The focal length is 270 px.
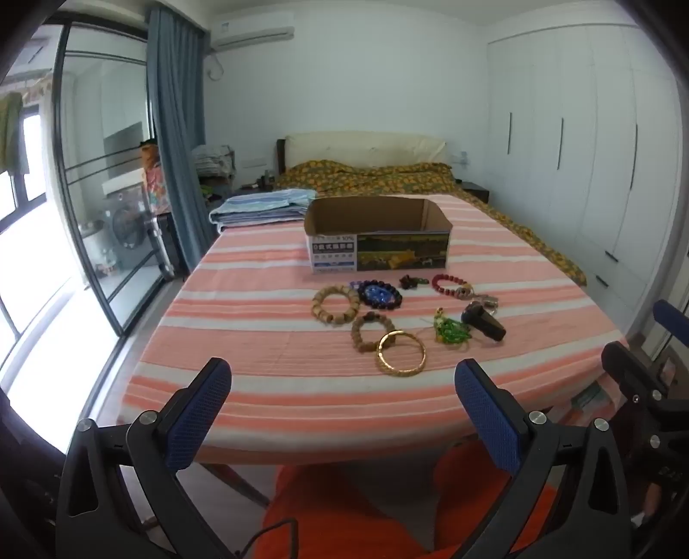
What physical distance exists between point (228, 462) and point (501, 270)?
2.004 ft

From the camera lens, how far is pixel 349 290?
0.453 m

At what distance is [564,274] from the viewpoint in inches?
19.26

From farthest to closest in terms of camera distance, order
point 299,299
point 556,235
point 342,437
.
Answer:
point 556,235 > point 299,299 > point 342,437

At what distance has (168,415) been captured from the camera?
6.5cm

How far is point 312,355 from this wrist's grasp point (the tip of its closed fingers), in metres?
0.223

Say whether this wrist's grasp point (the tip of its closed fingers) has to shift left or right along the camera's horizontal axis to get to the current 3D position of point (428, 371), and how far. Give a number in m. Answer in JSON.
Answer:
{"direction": "right", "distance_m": 0.109}

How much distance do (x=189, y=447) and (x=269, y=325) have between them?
0.331 meters

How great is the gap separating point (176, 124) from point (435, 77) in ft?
8.318

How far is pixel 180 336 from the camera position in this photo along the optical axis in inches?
14.39

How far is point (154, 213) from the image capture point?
62.68 inches

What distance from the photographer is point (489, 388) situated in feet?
0.273

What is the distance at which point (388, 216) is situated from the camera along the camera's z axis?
657 mm

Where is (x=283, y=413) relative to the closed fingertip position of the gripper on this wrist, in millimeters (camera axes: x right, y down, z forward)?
(-64, 107, 135)

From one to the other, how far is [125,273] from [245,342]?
2.779 m

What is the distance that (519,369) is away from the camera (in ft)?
0.964

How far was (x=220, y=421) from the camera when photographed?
250mm

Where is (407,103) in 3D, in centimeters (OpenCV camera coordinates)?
(68.1, -188.8, 223.9)

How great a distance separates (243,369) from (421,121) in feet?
9.559

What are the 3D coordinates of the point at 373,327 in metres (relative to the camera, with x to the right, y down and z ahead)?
(0.046, 0.062, 0.387)

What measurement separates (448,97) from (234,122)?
2299mm

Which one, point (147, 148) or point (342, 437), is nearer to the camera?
point (342, 437)

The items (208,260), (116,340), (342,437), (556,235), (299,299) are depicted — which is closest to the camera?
(342,437)

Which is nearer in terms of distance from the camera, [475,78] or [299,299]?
[299,299]

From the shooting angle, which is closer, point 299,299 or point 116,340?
point 299,299

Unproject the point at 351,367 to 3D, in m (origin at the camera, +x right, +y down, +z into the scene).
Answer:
(0.012, 0.104, 0.323)

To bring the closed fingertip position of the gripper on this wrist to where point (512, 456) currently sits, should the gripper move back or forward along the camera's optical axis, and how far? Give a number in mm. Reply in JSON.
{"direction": "back", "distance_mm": 74}
